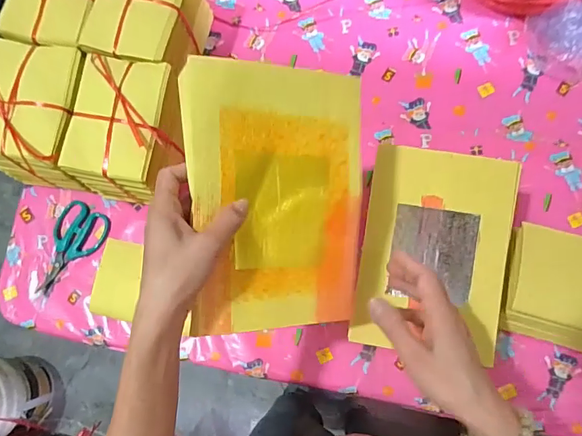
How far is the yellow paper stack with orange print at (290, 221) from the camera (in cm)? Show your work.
Endpoints: (268, 64), (274, 329)
Physical span ≈ 23.4 cm
Span in pixels = √((274 - 268)² + (329 - 64)²) = 265 px
Focal length ≈ 430 px
Depth = focal length · physical span / span in pixels = 430 · 23.4 / 265 = 38.0 cm
